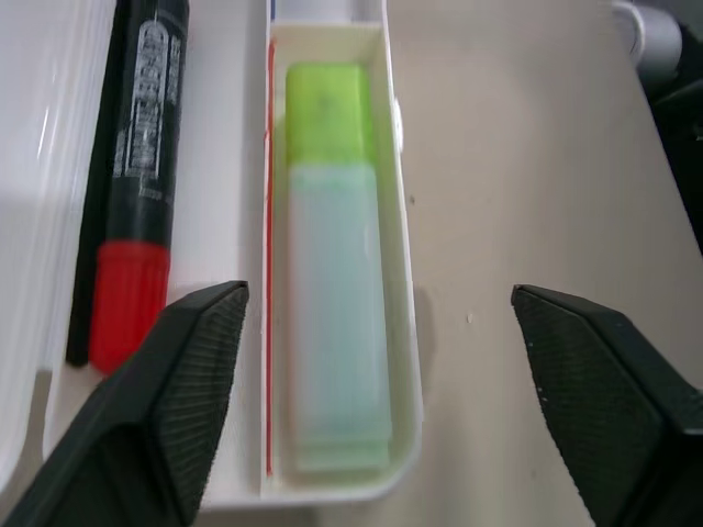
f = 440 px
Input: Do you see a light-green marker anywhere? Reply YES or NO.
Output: YES.
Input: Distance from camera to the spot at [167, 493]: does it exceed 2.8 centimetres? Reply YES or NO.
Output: YES.
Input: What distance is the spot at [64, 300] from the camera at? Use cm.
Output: 11.0 centimetres.
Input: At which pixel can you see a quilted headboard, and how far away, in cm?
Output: This photo doesn't show any quilted headboard.
